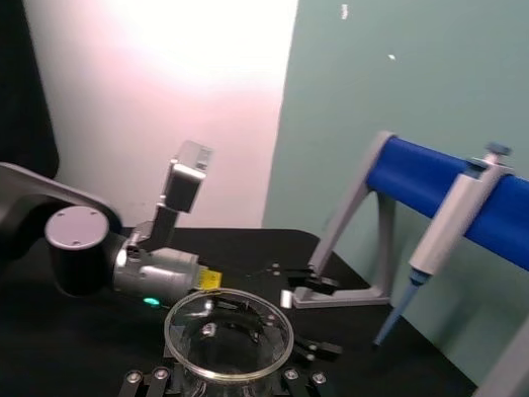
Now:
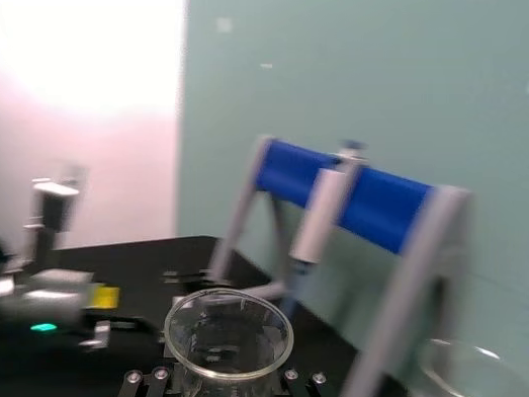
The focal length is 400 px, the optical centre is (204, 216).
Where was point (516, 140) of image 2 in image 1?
out of view
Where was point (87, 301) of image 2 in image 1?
[192, 282]
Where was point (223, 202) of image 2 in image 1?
[322, 197]
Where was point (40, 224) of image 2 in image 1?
[163, 203]
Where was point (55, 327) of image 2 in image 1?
[158, 302]
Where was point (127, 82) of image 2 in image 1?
[235, 68]
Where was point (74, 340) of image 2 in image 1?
hidden
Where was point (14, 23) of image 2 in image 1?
[135, 7]
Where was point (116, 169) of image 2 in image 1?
[215, 154]
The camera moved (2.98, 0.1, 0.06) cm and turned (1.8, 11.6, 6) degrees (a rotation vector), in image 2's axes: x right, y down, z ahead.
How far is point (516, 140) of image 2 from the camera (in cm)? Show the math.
Match in image 1: out of view, so can't triangulate
Depth by eye ≈ 36.5 cm
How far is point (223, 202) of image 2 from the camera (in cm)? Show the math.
Match in image 1: (322, 197)
Lens distortion: small
Without the rotation = (322, 197) rotated by (-1.8, -11.6, -6) degrees = (236, 202)
Parallax in x = 236 − 223 = 13 px
Pixels from centre = 236 − 204 = 32 px
Depth = (focal length × move right − pixels from centre × move ahead) / parallax = (400 × 2.98 − 32 × 0.06) / 13 = (1192 − 1.92) / 13 = 1190.08 / 13 = 91.5 cm
